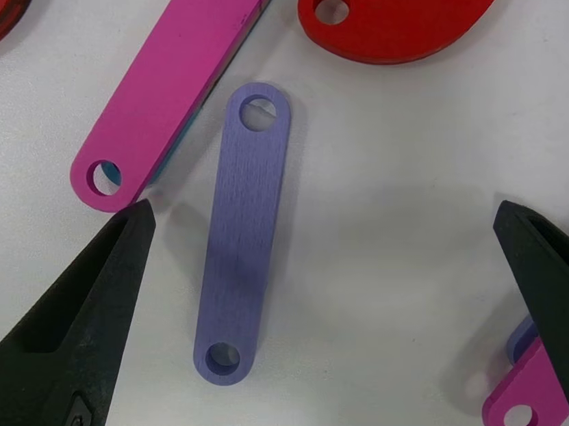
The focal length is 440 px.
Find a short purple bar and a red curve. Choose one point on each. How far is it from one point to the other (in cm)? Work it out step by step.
Short purple bar: at (243, 234), depth ≈ 12.6 cm
Red curve: at (397, 21), depth ≈ 11.9 cm
Offset across the image ≈ 7.2 cm
Depth offset = 12.6 - 11.9 = 0.7 cm
Straight-line distance = sqrt(offset across the image^2 + depth offset^2) = sqrt(7.2^2 + 0.7^2) = 7.2 cm
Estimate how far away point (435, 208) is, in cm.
13.2
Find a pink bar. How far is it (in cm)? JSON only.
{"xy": [171, 89], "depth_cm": 11.8}
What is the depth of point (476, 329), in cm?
13.6
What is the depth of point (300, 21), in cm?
12.0
